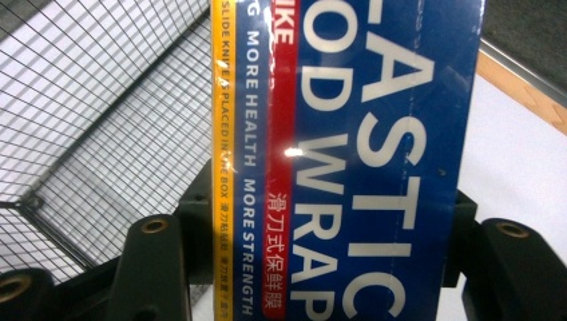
Q: Depth check: which is nearer the camera, point (153, 36) or point (277, 38)?
A: point (277, 38)
Q: Compared with point (121, 24), is point (170, 113) closer to the camera? (Y/N)
A: N
Q: Please report the distance between the lens and point (38, 232). (in centimeters) Roughly is fine.
A: 29 cm
Q: Distance of point (194, 137) from the lens? (in centimeters) Roughly is fine.
A: 31 cm
